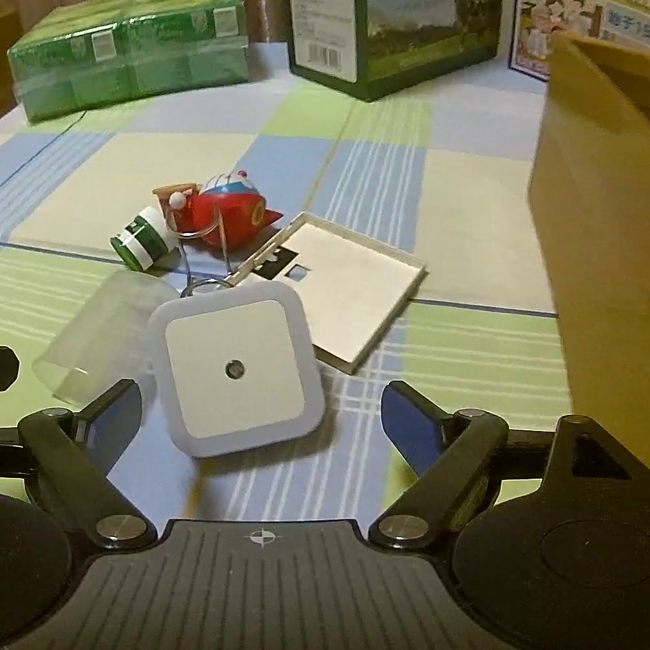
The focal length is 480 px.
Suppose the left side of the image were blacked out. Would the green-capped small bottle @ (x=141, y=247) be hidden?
yes

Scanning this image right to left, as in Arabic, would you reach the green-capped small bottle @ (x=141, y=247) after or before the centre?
after

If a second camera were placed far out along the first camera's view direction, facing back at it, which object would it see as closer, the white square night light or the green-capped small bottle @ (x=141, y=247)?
the green-capped small bottle

